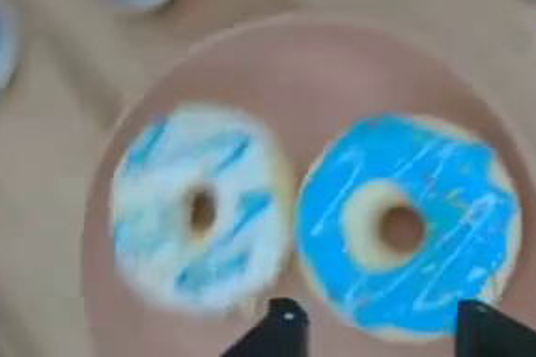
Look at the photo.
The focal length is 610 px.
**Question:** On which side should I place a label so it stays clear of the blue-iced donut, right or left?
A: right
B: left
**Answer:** B

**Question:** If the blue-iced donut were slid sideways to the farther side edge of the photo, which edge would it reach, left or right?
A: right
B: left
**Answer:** B

